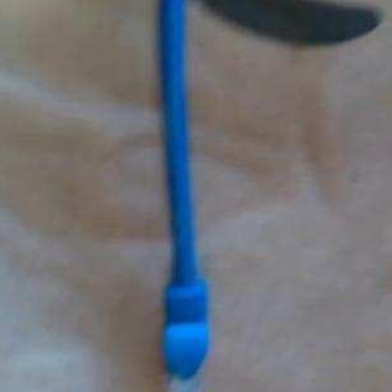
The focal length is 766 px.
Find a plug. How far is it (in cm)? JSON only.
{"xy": [187, 338], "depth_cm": 24.0}
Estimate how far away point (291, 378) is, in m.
0.250
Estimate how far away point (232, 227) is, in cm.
23.3
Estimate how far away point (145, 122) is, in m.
0.217
